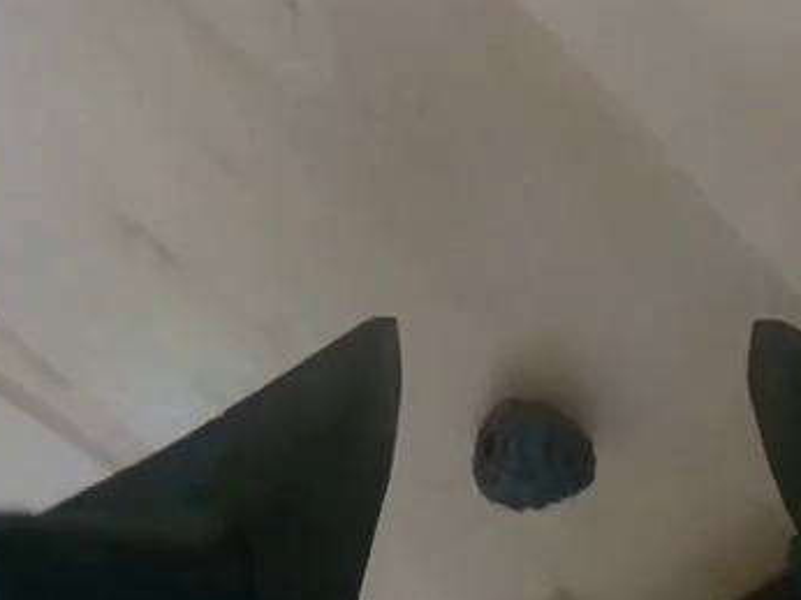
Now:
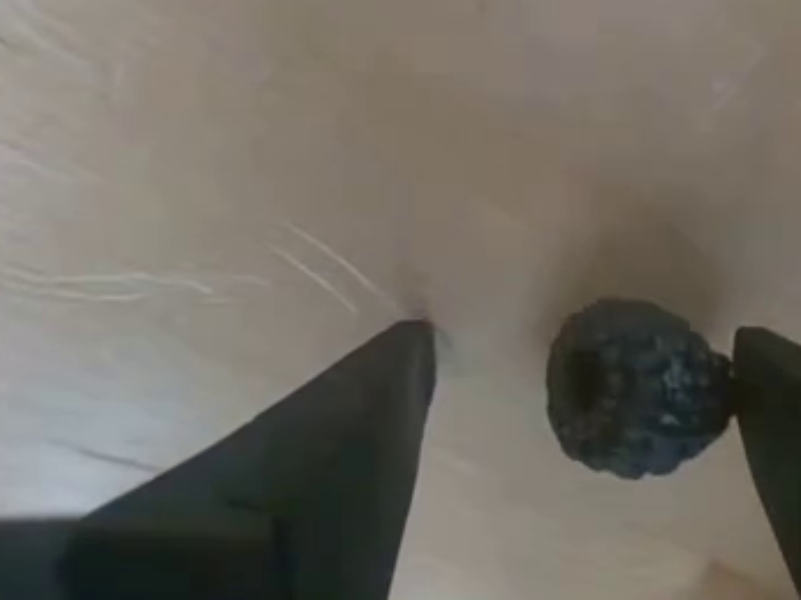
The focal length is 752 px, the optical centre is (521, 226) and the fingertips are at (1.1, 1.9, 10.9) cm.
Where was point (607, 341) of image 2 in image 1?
[508, 422]
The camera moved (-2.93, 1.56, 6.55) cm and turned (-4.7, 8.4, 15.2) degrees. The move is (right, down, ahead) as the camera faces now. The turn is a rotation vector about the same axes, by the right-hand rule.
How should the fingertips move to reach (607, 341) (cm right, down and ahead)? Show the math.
Same point in image 1: (508, 422)
Lens distortion: small
With the camera's turn undone = (508, 422) rotated by (4.7, -8.4, -15.2) degrees = (443, 370)
Disparity in x = 443 - 607 = -164 px
Pixels from centre = 443 - 521 = -78 px
Depth = (focal length · move right - pixels from centre · move ahead) / disparity = (752 · (-2.93) - (-78) · 6.55) / (-164) = (-2203.36 - (-510.9)) / (-164) = -1692.46 / (-164) = 10.3 cm
Right of the camera = (x - centre x) · depth / focal length = (607 - 521) · 10.3 / 752 = 1.2 cm
Down from the camera = (y - centre y) · depth / focal length = (341 - 226) · 10.3 / 752 = 1.6 cm
From the fingertips = (right, down, depth) - fingertips = (1.2, 1.6, 10.3) - (1.1, 1.9, 10.9) = (0.1, -0.3, -0.6) cm
Between the fingers? yes
